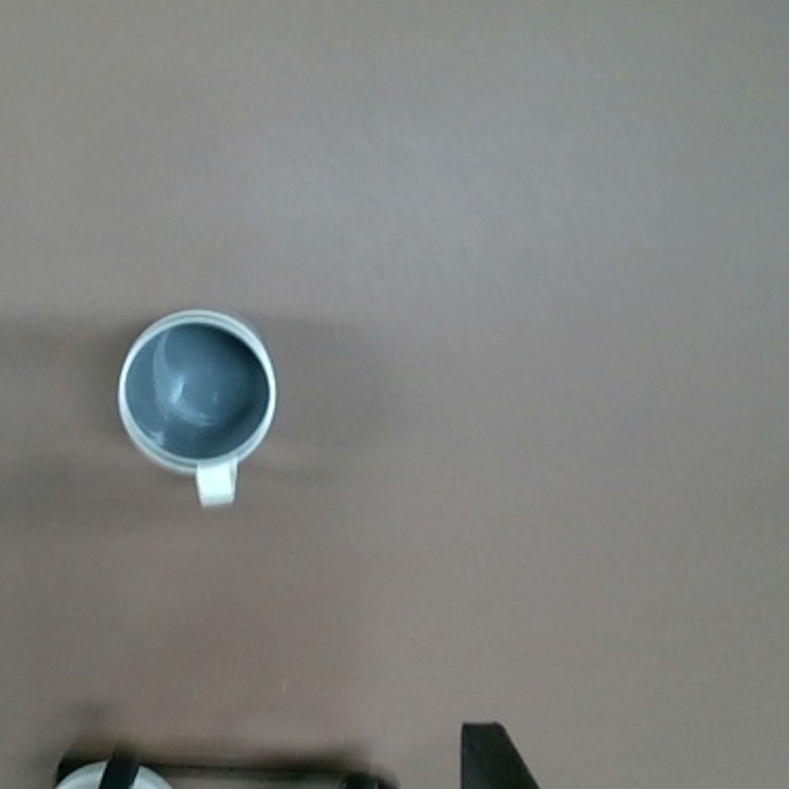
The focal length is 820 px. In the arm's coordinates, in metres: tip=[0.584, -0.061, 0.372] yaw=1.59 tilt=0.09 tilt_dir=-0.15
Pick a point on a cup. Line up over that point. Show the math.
Cup: at (198, 376)
Spot straight below the gripper: (258, 443)
Offset right in the image ≈ -0.038 m
Offset up in the image ≈ 0.032 m
Image right, in the arm's axes = (cos(yaw), sin(yaw)) = (cos(1.59), sin(1.59)) = (-0.019, 1.000)
Image up, in the arm's axes = (-sin(yaw), cos(yaw)) = (-1.000, -0.019)
Move = offset right * image right + offset up * image up = -0.038 * (-0.019, 1.000) + 0.032 * (-1.000, -0.019) = (-0.031, -0.039) m
Target = tip + move = (0.584, -0.061) + (-0.031, -0.039) = (0.553, -0.100) m
Length of the move = sqrt((-0.031)^2 + (-0.039)^2) = 0.050 m
Lined up before the move (within 0.02 m)? 0.050 >= 0.02, so no
